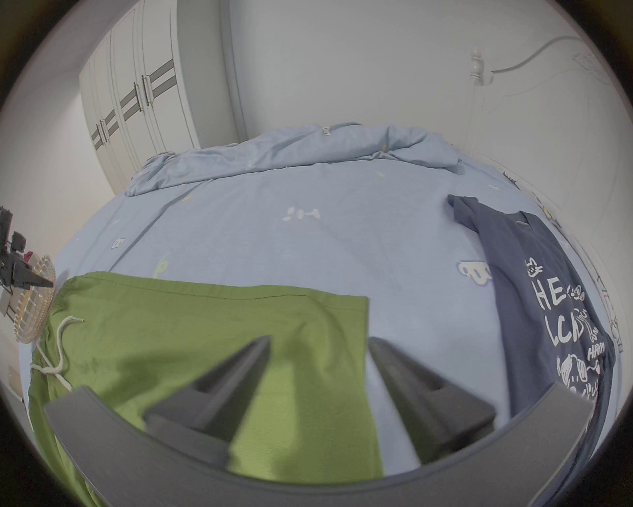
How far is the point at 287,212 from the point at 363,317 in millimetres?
174

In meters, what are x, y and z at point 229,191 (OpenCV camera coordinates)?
(-0.179, -0.127, 0.316)

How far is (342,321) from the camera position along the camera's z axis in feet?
0.372

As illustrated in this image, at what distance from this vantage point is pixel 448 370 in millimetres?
83

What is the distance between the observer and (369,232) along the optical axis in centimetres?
19.2

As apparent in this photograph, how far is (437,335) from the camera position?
0.337 ft

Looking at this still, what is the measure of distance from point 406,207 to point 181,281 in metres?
0.307

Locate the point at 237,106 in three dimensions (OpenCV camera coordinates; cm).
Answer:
(-63.3, -116.9, 102.0)

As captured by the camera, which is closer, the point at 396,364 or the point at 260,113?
the point at 396,364

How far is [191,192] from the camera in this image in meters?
0.352

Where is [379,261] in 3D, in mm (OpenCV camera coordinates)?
(62, 8, 160)

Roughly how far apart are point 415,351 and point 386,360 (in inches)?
1.52

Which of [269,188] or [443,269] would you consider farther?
[269,188]

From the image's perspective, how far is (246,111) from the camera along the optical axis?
105.4 cm

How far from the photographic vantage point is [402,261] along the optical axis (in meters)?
0.158

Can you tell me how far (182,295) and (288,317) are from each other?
11.6 cm

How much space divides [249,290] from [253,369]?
0.257 ft

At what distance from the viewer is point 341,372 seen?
0.086 m

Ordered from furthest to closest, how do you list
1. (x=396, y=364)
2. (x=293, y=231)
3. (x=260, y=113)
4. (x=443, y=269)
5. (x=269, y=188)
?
(x=260, y=113) → (x=269, y=188) → (x=293, y=231) → (x=443, y=269) → (x=396, y=364)

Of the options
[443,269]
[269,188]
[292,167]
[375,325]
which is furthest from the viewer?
[292,167]

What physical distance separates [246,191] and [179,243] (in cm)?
16.1

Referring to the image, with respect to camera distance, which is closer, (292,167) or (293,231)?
(293,231)

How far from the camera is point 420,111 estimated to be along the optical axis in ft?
2.948
